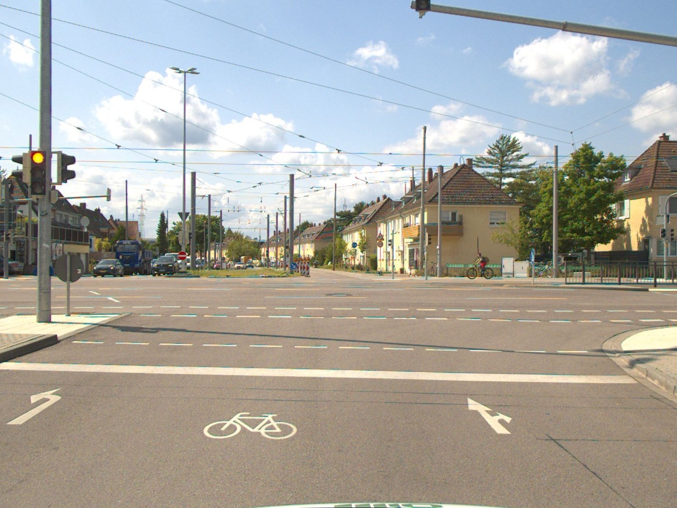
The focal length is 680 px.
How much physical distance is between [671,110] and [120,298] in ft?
48.5

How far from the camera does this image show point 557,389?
7.90 m

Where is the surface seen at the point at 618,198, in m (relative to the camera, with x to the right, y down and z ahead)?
(19.35, -3.65, 46.77)

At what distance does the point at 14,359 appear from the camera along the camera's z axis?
357 inches

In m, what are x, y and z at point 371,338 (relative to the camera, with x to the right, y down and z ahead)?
(0.58, 1.40, 11.89)

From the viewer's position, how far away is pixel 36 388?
7373mm

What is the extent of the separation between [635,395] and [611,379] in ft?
3.08

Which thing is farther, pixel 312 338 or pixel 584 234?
pixel 584 234

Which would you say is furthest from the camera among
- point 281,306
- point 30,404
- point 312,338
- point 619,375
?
point 281,306

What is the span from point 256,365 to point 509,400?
3.45 m

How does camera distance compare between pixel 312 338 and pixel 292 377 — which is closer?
pixel 292 377

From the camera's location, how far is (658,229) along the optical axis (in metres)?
48.5

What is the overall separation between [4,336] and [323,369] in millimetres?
5138

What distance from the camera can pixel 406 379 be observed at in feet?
27.3

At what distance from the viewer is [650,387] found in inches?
323

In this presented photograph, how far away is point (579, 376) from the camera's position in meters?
8.87

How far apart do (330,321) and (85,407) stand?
25.9ft

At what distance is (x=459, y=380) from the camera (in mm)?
8353

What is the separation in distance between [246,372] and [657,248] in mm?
46968

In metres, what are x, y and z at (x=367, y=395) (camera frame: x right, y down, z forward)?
(0.31, 1.46, 7.45)

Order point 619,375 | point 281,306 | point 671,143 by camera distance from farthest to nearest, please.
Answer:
point 281,306 > point 671,143 > point 619,375

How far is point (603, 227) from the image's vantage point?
49.7 m
